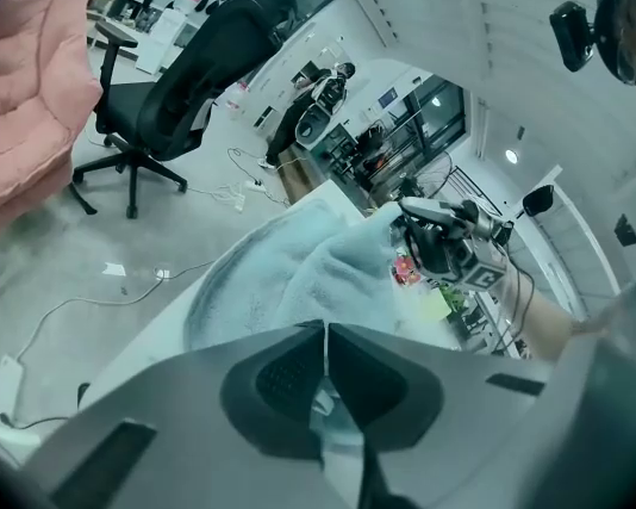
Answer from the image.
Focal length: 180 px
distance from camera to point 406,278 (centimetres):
46
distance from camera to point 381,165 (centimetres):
457
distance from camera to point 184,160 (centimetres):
106
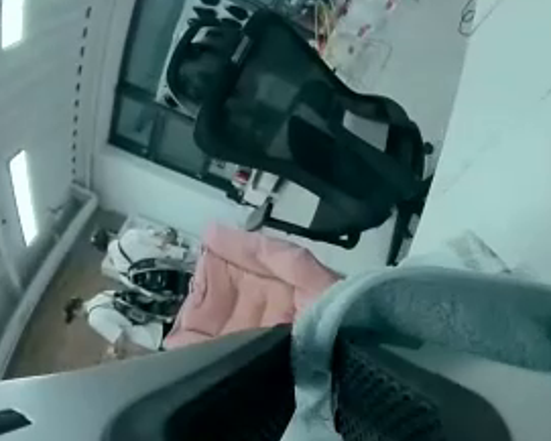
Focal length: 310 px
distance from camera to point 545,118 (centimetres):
15
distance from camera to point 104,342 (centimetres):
358
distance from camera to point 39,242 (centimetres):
371
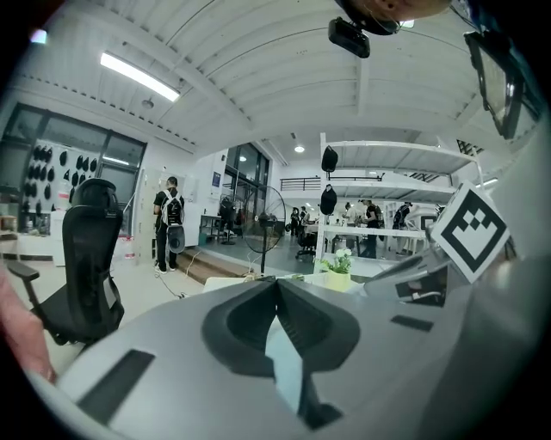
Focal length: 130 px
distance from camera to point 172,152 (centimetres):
246
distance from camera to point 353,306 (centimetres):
6
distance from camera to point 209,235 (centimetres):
340
